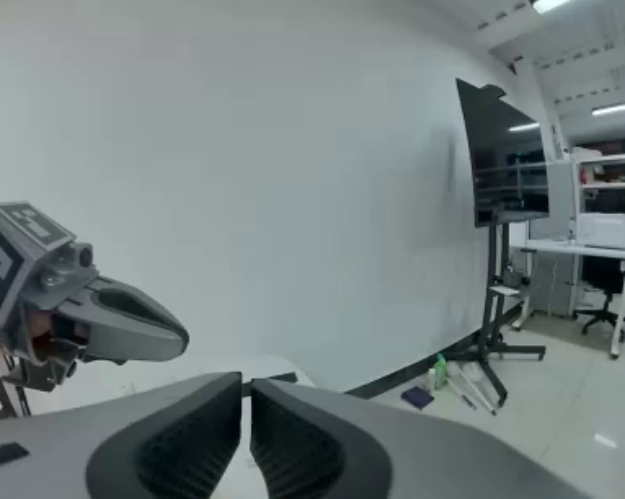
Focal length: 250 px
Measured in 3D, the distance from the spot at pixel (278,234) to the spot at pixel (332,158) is 17 inches.
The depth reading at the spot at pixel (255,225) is 38 inches.
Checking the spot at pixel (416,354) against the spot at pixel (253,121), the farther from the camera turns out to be the spot at pixel (416,354).
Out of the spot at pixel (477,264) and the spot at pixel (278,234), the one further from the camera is the spot at pixel (477,264).
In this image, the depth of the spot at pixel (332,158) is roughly 44 inches.
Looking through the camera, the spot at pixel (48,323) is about 4 inches away.
